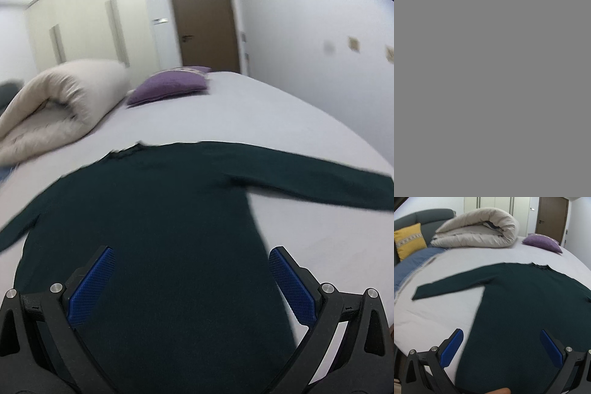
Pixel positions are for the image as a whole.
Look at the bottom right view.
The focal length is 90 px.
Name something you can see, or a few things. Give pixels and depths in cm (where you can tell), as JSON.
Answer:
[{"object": "rolled beige duvet", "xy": [478, 235], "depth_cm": 65.2}, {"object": "white bed", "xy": [433, 312], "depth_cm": 25.6}, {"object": "purple cushion", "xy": [543, 242], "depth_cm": 71.1}, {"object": "dark green long-sleeved sweater", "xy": [531, 306], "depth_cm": 25.0}, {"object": "blue pillow", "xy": [405, 269]}, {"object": "yellow cushion", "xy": [408, 239]}]

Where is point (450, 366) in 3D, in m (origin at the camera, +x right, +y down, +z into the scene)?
(-0.101, 0.158, 0.147)

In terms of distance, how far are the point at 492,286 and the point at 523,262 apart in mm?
294

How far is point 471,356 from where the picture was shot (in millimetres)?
166

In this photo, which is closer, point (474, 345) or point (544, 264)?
point (474, 345)

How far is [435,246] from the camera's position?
2.472ft

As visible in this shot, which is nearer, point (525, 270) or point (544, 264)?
point (525, 270)

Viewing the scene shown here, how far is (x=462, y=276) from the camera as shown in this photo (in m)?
0.375

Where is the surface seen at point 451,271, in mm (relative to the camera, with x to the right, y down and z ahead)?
(-215, -126, 437)

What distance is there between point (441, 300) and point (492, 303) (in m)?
0.180

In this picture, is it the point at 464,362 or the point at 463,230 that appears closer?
the point at 464,362

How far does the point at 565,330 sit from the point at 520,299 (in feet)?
0.554

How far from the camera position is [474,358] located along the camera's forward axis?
161 mm

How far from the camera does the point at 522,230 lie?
74.09 inches

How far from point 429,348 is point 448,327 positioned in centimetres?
8.6

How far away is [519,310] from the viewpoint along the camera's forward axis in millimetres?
243

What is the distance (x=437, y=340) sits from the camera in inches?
7.51

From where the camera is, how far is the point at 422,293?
12.23 inches
